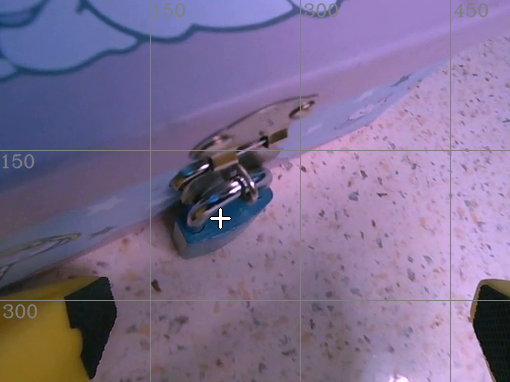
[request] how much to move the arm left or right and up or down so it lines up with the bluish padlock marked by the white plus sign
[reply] left by 1.7 cm / up by 1.9 cm
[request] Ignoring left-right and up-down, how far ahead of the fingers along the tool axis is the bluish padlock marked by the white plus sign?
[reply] approximately 0.7 cm
